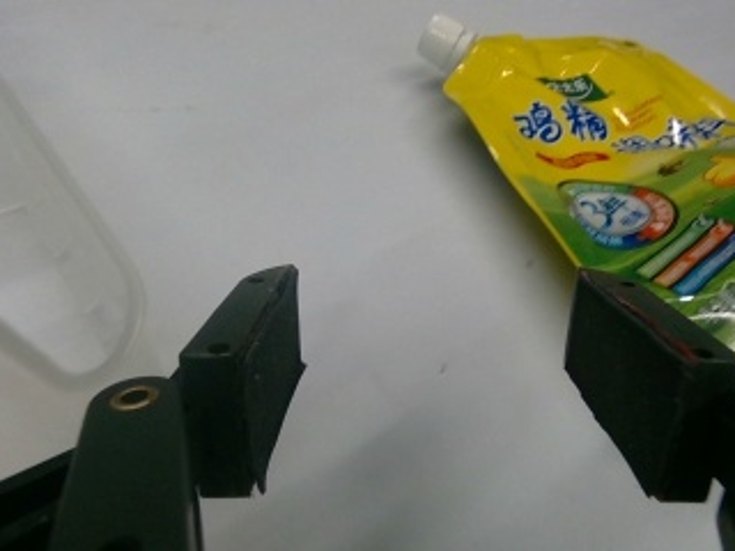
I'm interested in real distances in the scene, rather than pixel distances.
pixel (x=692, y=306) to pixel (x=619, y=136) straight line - 11.2cm
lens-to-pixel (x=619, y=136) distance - 21.6cm
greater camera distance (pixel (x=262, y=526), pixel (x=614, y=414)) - pixel (x=262, y=526)
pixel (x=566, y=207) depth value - 16.6cm
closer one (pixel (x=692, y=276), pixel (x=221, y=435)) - pixel (x=221, y=435)
